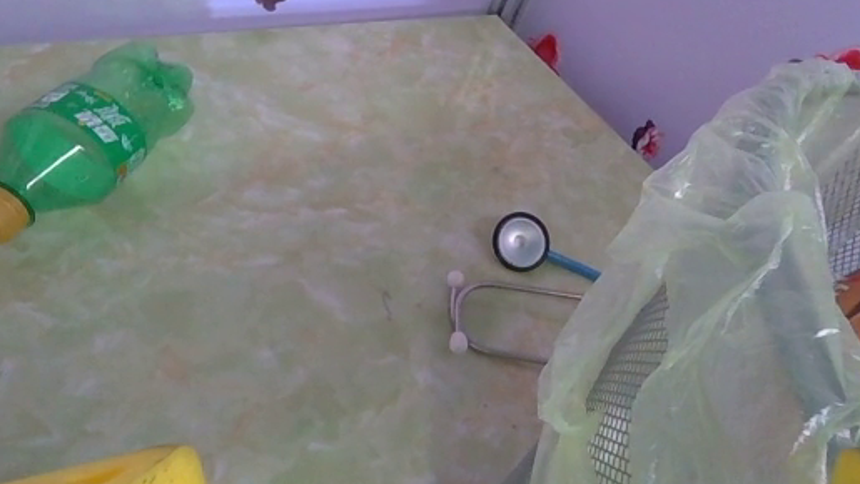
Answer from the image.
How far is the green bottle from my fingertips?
36.2 cm.
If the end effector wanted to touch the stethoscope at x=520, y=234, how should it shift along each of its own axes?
Right 0.1 cm, then down 17.3 cm, then forward 37.2 cm.
